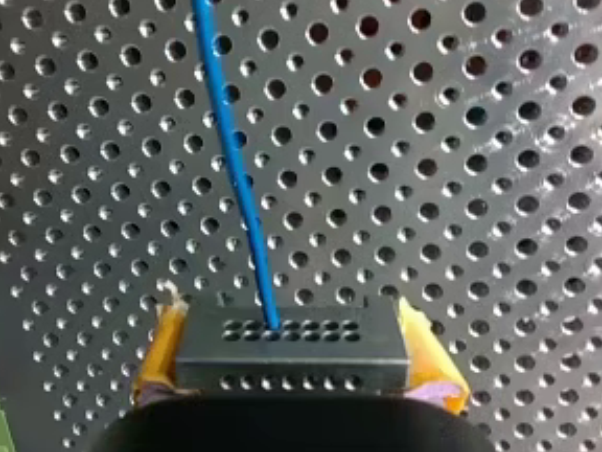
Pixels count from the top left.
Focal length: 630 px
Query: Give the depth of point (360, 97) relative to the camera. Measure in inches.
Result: 10 in
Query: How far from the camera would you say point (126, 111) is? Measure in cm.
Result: 28 cm
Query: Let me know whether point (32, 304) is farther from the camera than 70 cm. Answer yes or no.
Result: no
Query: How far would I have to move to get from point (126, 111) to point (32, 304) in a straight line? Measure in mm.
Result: 121 mm
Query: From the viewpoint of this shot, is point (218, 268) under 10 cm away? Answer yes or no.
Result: no
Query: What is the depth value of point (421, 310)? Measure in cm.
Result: 30 cm
